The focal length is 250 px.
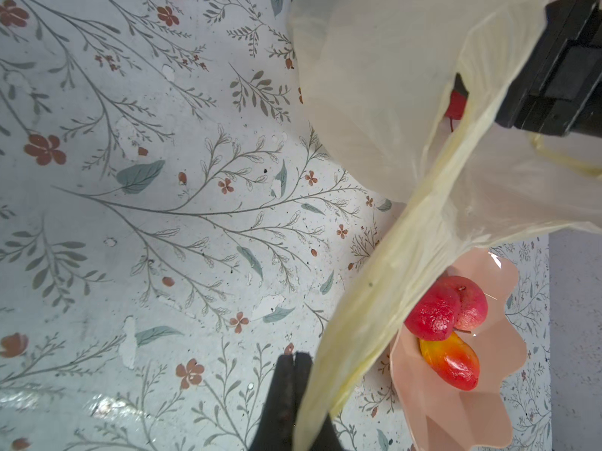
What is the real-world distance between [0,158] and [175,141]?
0.303 ft

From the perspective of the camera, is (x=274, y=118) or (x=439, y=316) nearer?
(x=274, y=118)

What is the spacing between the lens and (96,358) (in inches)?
6.10

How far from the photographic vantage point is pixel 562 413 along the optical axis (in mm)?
547

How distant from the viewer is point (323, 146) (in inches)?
10.22

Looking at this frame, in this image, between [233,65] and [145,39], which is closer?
[145,39]

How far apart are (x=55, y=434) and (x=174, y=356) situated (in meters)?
0.07

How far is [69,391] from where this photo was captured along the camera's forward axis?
0.15 metres

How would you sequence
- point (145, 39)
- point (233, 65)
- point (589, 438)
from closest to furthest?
point (145, 39)
point (233, 65)
point (589, 438)

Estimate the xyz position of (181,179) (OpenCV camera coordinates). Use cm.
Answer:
(-9.0, -3.2, 18.8)

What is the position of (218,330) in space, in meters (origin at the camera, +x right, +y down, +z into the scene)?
(-0.064, 0.075, 0.193)

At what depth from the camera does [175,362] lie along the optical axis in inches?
6.96

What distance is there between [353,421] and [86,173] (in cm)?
30.5

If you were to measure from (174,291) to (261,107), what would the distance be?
0.16 meters

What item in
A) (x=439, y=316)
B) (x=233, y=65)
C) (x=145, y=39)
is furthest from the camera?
(x=439, y=316)

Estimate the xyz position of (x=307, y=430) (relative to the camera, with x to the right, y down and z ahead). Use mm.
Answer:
(2, 46, 61)

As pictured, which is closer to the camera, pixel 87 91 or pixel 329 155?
pixel 87 91

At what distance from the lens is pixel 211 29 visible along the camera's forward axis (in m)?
0.21

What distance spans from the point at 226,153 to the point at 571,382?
81.9 cm

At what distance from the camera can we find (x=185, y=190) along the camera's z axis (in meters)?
0.19

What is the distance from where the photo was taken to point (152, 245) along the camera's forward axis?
17.5 centimetres

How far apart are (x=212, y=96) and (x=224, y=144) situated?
37mm

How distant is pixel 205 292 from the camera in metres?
0.19
